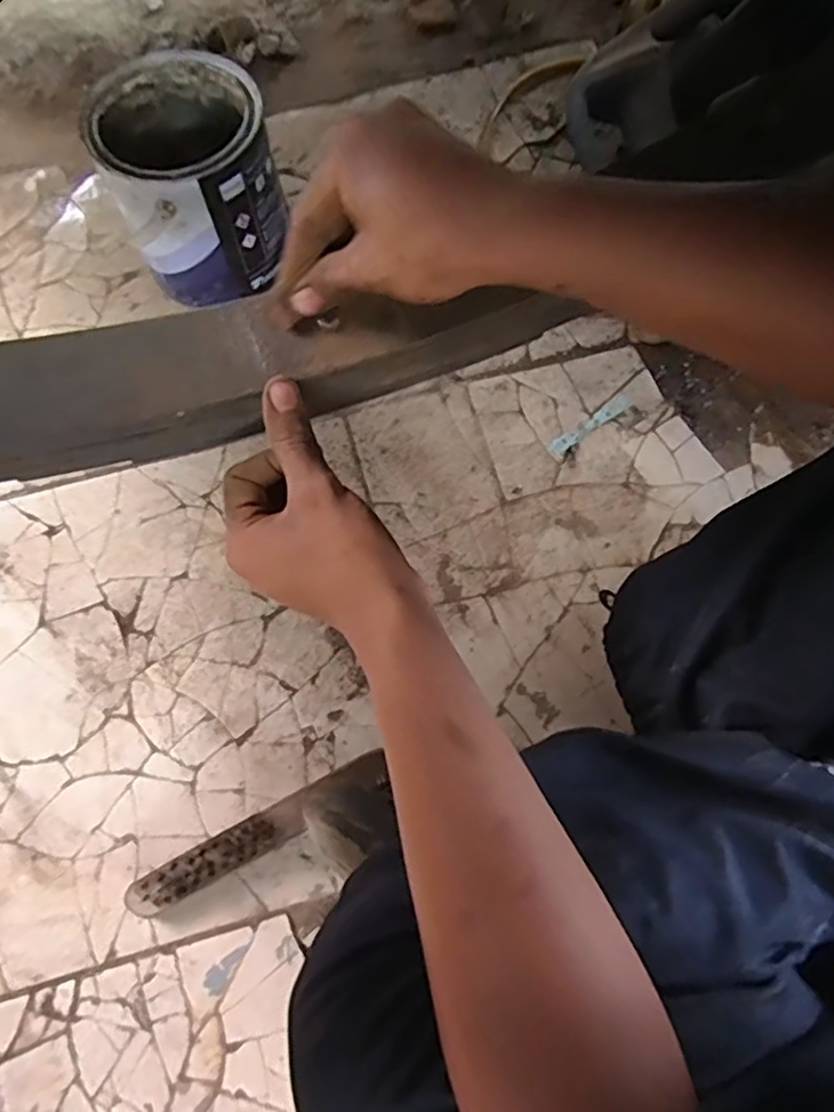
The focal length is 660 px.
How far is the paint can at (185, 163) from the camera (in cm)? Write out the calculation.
Endpoints: (149, 53), (251, 296)
Real size: about 25.3 cm
Size in pixels = sqrt((251 - 149)^2 + (296 - 53)^2) = 264 px
Depth = focal length * real size / size in pixels = 660 * 25.3 / 264 = 63.2 cm
